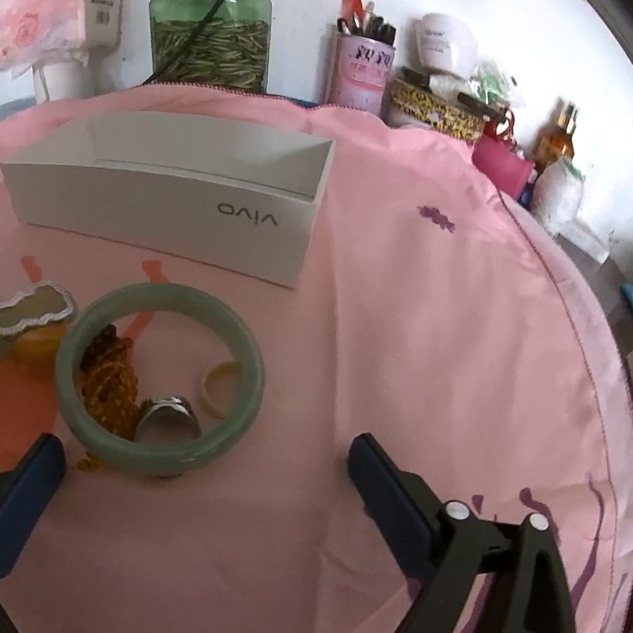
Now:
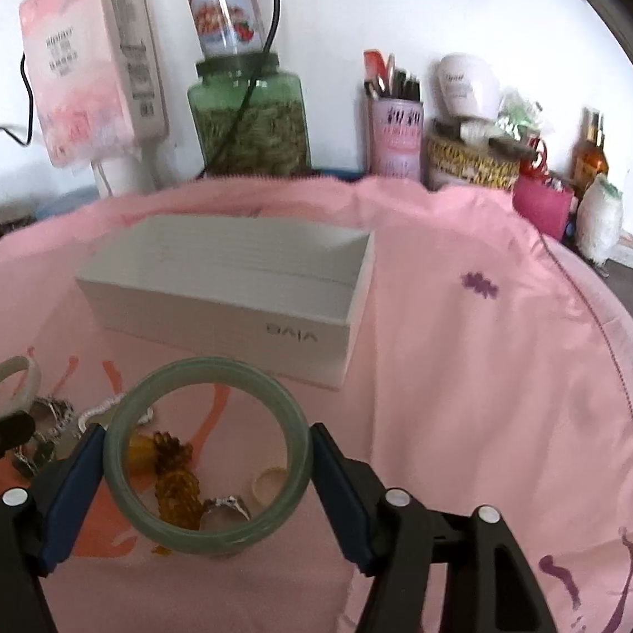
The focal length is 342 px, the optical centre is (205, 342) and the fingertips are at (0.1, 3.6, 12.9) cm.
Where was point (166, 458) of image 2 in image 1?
[97, 351]
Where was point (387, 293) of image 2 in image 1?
[342, 209]
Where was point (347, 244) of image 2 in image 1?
[308, 149]
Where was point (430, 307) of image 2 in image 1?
[387, 226]
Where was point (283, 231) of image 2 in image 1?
[236, 130]
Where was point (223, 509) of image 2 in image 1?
[166, 412]
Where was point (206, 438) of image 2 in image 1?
[145, 327]
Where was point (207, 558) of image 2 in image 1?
[157, 476]
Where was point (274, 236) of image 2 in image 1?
[226, 135]
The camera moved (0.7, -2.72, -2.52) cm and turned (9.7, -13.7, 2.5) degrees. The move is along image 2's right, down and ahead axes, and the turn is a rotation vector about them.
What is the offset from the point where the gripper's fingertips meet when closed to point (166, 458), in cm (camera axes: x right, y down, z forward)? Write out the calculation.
Same point in image 1: (97, 351)
Lens distortion: too large to triangulate
Depth by eye ≈ 15.2 cm
Right of the camera ≈ -1.8 cm
Down from the camera ≈ 5.4 cm
From the fingertips = (right, down, depth) − fingertips = (-1.8, 5.4, 15.2) − (0.1, 3.6, 12.9) = (-1.9, 1.8, 2.3) cm
Between the fingers? no
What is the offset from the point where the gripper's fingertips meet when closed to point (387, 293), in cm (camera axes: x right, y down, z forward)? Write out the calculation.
Same point in image 1: (342, 209)
Lens distortion: too large to triangulate
Depth by eye ≈ 21.3 cm
Right of the camera ≈ 12.7 cm
Down from the camera ≈ -3.5 cm
From the fingertips = (right, down, depth) − fingertips = (12.7, -3.5, 21.3) − (0.1, 3.6, 12.9) = (12.6, -7.1, 8.4) cm
Between the fingers? no
